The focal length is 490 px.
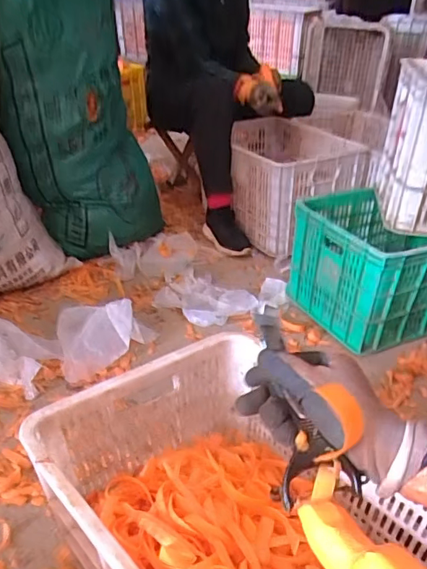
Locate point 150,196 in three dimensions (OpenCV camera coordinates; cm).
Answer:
(-19.6, -24.7, 168.1)

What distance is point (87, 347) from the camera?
1.09 m

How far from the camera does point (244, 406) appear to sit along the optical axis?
388mm

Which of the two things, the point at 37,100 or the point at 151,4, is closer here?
the point at 37,100

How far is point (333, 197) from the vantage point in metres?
1.33

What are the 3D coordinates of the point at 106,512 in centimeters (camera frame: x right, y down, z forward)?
(-14.1, 29.7, 58.6)

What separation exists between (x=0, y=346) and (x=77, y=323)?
0.670 ft

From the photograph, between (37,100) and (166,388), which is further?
(37,100)

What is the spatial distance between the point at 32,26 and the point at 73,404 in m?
1.04

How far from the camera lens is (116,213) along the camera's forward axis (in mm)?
1512

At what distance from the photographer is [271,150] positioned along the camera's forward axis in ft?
6.64

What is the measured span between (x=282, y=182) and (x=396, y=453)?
1.23 meters

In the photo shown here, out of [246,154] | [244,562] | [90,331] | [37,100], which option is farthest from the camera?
[246,154]

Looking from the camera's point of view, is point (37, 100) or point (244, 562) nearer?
point (244, 562)

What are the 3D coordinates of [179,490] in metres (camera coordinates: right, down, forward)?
(-0.045, 0.262, 0.576)

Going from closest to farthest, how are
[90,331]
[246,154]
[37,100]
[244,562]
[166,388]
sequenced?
1. [244,562]
2. [166,388]
3. [90,331]
4. [37,100]
5. [246,154]

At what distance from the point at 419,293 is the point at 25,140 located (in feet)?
3.50

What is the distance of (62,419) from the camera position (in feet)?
2.00

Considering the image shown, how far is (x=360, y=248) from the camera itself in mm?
1087

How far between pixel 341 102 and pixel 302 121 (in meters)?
0.41

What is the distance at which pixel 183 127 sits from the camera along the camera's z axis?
6.077 ft

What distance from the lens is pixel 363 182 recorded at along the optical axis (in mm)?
1648

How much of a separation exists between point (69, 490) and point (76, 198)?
109.1cm
